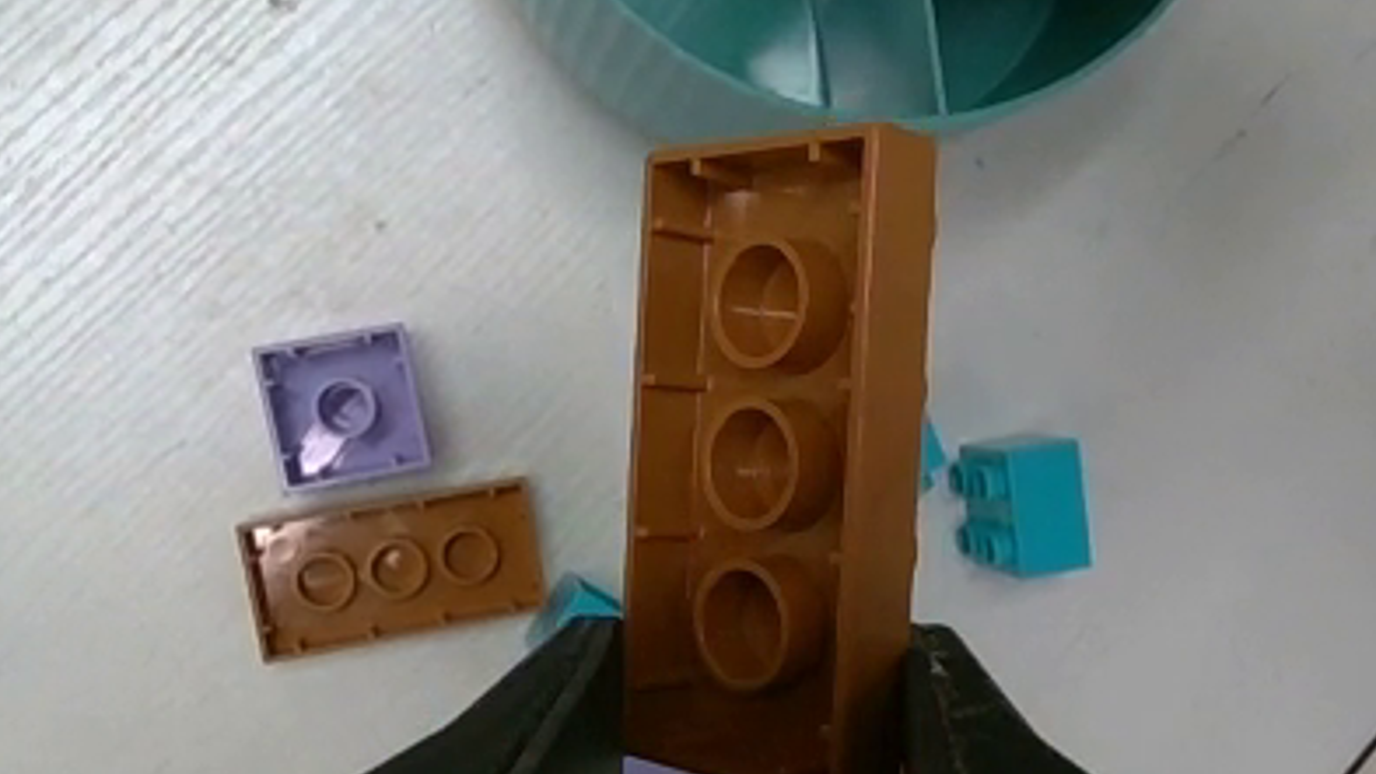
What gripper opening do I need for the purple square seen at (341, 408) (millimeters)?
32 mm
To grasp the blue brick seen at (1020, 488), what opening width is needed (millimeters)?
30 mm
